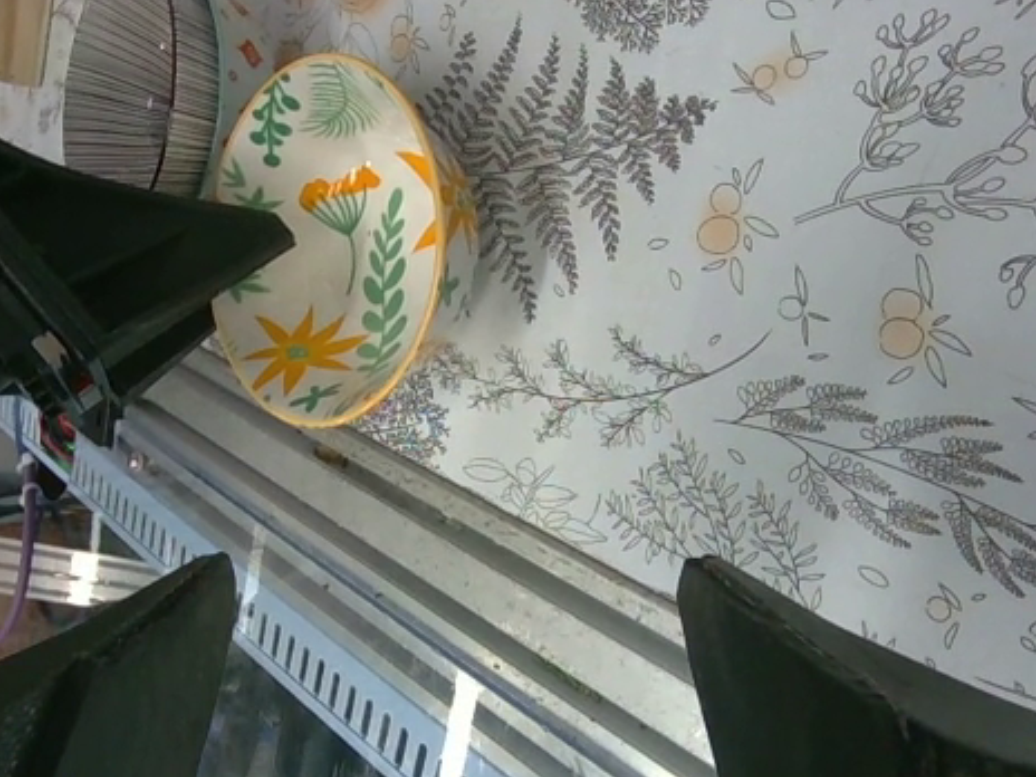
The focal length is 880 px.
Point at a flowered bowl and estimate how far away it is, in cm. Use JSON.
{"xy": [329, 150], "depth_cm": 32.4}
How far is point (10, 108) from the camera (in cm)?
60.0
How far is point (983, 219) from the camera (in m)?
0.20
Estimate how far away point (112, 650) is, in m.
0.08
